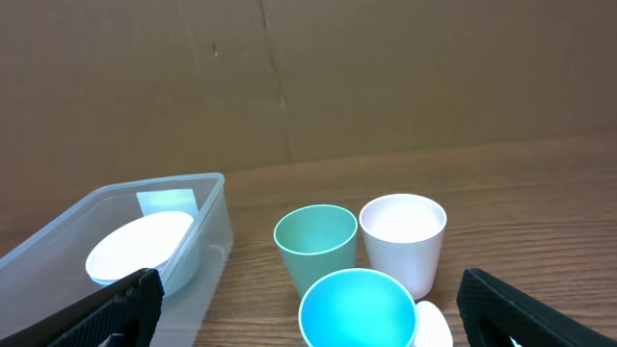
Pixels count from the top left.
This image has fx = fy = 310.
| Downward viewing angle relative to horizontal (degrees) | 26 |
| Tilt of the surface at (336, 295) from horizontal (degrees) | 80 |
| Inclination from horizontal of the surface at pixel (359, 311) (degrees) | 77 |
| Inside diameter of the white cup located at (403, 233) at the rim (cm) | 6.7 |
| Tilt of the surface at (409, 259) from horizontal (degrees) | 82 |
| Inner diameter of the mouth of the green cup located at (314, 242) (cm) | 7.1 |
